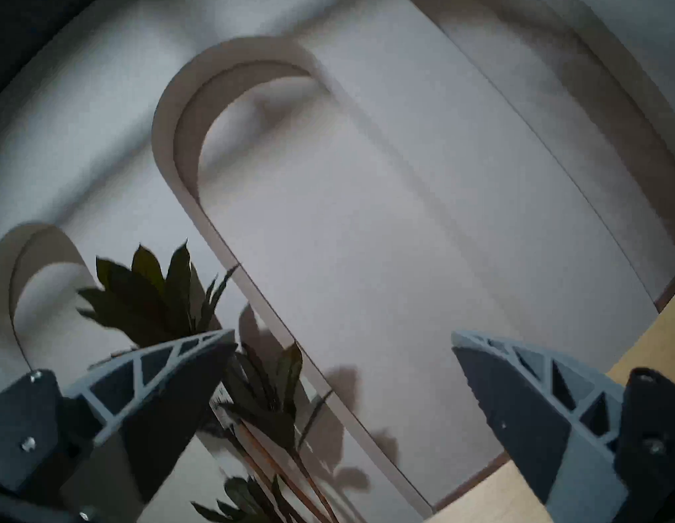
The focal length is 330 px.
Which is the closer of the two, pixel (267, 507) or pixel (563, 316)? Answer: pixel (267, 507)
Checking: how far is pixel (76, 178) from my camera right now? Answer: 1.27 m
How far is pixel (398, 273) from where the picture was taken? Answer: 1.38 m
